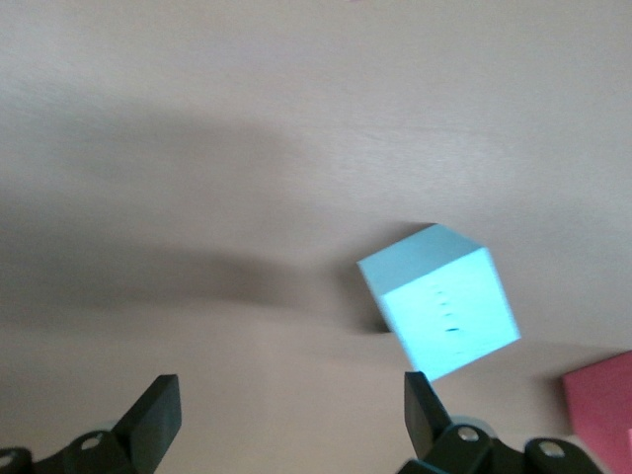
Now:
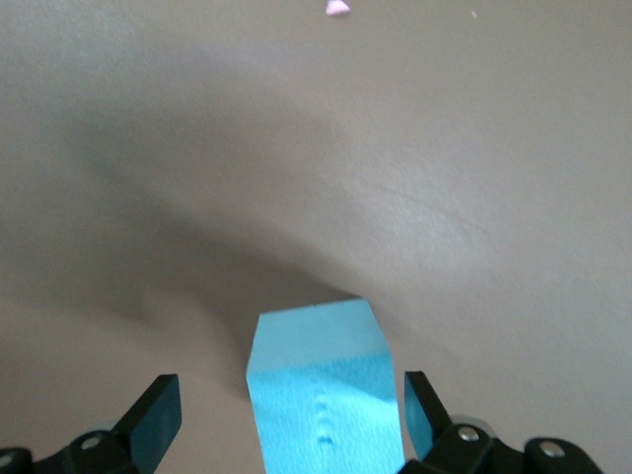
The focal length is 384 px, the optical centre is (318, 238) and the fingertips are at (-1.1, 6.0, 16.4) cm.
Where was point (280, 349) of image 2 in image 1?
[393, 274]
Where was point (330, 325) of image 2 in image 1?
[422, 248]
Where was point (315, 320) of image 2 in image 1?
[408, 249]
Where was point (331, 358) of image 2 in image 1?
[438, 267]
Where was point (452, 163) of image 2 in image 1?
[478, 91]
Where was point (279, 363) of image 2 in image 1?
[400, 282]
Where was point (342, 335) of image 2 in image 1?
[436, 251]
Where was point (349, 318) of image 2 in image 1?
[433, 239]
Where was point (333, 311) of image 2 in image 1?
[417, 239]
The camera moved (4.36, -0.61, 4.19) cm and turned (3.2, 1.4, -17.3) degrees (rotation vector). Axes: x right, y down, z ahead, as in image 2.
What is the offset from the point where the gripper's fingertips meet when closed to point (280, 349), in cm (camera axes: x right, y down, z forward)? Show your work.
Same point in image 1: (393, 274)
Lens distortion: small
Corrected for the turn = (393, 274) rotated by (-3.2, -1.4, 17.3) degrees = (367, 315)
Disparity in x = 367 − 280 = 87 px
Pixels from centre = 367 − 318 = 49 px
Depth = (focal length × move right − pixels from centre × move ahead) / disparity = (384 × 4.36 − 49 × 4.19) / 87 = (1674.24 − 205.31) / 87 = 1468.93 / 87 = 16.9 cm
Right of the camera = (x − centre x) × depth / focal length = (280 − 318) × 16.9 / 384 = -1.7 cm
Down from the camera = (y − centre y) × depth / focal length = (349 − 238) × 16.9 / 384 = 4.9 cm
Offset = (right, down, depth) − fingertips = (-1.7, 4.9, 16.9) − (-1.1, 6.0, 16.4) = (-0.6, -1.1, 0.5) cm
Between the fingers? maybe
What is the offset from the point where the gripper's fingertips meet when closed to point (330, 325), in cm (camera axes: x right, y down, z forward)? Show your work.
Same point in image 1: (422, 248)
Lens distortion: small
Corrected for the turn = (422, 248) rotated by (-3.2, -1.4, 17.3) degrees = (402, 298)
Disparity in x = 402 − 330 = 72 px
Pixels from centre = 402 − 318 = 84 px
Depth = (focal length × move right − pixels from centre × move ahead) / disparity = (384 × 4.36 − 84 × 4.19) / 72 = (1674.24 − 351.96) / 72 = 1322.28 / 72 = 18.4 cm
Right of the camera = (x − centre x) × depth / focal length = (330 − 318) × 18.4 / 384 = 0.6 cm
Down from the camera = (y − centre y) × depth / focal length = (325 − 238) × 18.4 / 384 = 4.2 cm
Offset = (right, down, depth) − fingertips = (0.6, 4.2, 18.4) − (-1.1, 6.0, 16.4) = (1.7, -1.8, 2.0) cm
Between the fingers? no
